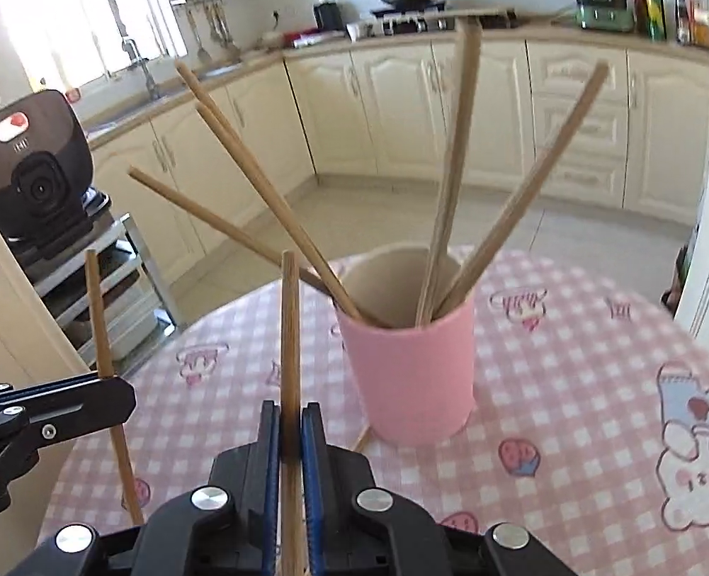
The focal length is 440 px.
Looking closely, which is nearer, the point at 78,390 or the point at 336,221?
the point at 78,390

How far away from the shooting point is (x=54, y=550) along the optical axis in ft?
0.169

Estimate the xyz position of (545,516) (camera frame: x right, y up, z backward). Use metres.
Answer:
(0.120, -0.133, -0.220)

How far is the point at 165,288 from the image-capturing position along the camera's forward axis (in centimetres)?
98.8

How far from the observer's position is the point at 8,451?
0.288 ft

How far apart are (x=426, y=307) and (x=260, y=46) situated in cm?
274.8

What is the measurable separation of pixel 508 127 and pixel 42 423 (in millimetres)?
1880

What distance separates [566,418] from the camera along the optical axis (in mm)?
271

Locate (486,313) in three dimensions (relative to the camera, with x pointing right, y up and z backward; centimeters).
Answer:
(11.6, -2.1, -37.0)

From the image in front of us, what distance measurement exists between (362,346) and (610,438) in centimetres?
18.7

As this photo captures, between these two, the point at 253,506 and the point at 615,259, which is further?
the point at 615,259

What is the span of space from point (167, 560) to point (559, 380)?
11.98 inches

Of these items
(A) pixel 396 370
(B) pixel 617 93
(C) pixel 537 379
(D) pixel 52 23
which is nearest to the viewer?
(A) pixel 396 370

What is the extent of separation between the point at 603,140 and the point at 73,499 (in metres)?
1.867

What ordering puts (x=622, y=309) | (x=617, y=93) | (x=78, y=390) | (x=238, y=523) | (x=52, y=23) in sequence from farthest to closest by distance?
(x=52, y=23), (x=617, y=93), (x=622, y=309), (x=78, y=390), (x=238, y=523)

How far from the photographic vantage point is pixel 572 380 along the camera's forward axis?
294mm

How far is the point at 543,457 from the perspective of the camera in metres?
0.253

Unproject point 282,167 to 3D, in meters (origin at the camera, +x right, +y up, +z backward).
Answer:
(-0.357, 0.618, -2.164)

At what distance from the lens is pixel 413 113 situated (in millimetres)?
1876

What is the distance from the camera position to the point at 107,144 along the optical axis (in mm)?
1345

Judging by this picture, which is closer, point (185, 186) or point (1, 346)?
point (1, 346)

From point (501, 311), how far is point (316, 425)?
0.296 m

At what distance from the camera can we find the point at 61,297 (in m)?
0.815
